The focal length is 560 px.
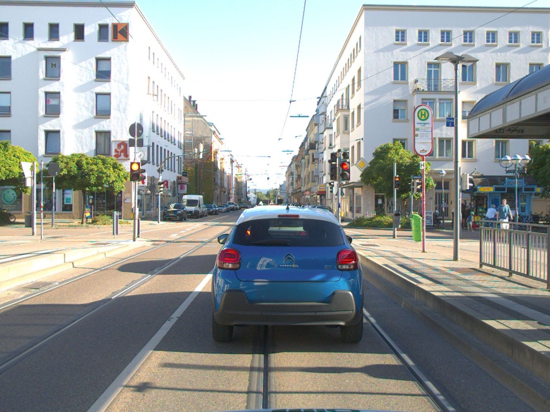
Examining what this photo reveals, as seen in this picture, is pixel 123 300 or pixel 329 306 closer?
pixel 329 306

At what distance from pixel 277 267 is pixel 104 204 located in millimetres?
49080

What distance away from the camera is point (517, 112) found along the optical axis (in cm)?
680

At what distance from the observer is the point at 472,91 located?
48260 millimetres

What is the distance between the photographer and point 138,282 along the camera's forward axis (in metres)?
11.0

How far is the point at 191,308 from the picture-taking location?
815 cm

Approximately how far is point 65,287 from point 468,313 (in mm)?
7318

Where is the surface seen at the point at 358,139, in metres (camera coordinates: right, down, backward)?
(7.72, -5.90, -51.22)

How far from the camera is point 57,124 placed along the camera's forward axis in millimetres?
47742

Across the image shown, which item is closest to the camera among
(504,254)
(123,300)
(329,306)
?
(329,306)

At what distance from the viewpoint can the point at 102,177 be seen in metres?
37.6

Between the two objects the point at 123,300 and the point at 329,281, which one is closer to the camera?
the point at 329,281

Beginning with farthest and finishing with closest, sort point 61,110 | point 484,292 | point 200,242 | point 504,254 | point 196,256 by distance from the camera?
1. point 61,110
2. point 200,242
3. point 196,256
4. point 504,254
5. point 484,292

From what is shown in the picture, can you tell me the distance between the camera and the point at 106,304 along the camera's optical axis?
28.7 ft

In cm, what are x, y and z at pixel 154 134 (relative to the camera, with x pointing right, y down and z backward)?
(-1232, -700, -5688)

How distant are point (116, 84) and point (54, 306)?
4235cm

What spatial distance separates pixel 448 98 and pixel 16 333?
150 ft

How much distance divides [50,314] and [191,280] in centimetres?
364

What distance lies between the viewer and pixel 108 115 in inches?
2109

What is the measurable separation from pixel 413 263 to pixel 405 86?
129ft

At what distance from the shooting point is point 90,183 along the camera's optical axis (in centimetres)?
3848

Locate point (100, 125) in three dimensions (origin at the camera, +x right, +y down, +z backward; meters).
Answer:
(-14.98, -6.59, -48.04)

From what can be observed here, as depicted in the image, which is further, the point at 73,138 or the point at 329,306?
the point at 73,138
